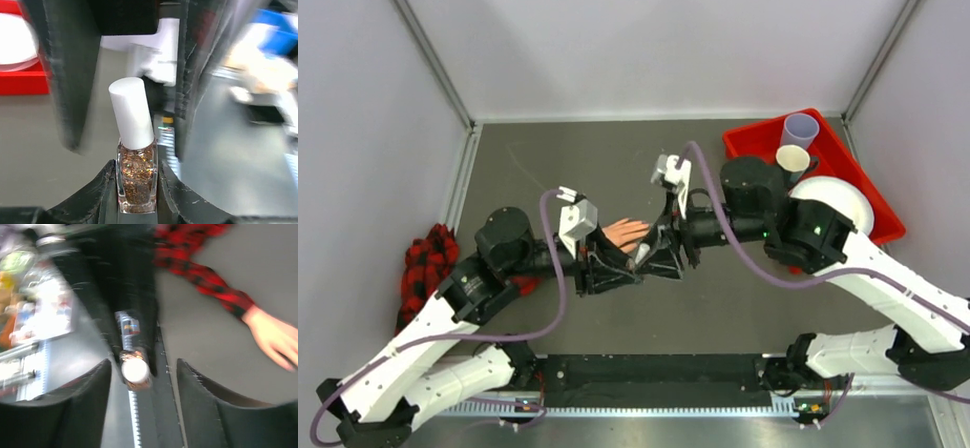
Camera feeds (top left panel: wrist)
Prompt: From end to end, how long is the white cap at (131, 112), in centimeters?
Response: Best guess, 3.3 centimeters.

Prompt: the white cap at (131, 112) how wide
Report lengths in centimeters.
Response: It's about 1.5 centimeters across.

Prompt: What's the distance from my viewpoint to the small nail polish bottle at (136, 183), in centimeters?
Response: Its depth is about 11.8 centimeters.

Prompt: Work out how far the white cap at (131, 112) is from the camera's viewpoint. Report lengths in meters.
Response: Maybe 0.106 meters.

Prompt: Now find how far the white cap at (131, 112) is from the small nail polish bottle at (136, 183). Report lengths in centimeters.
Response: I get 3.5 centimeters.

